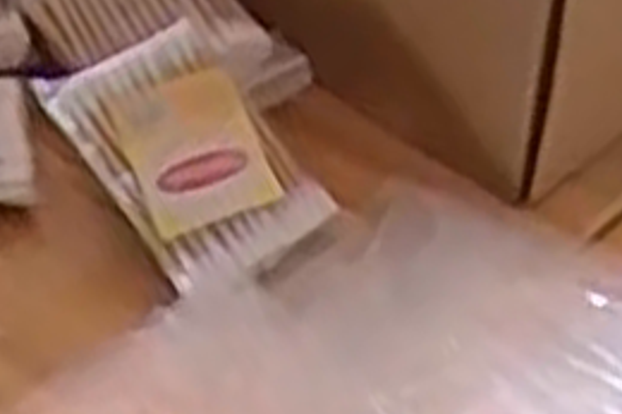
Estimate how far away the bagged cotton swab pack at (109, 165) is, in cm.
50.9
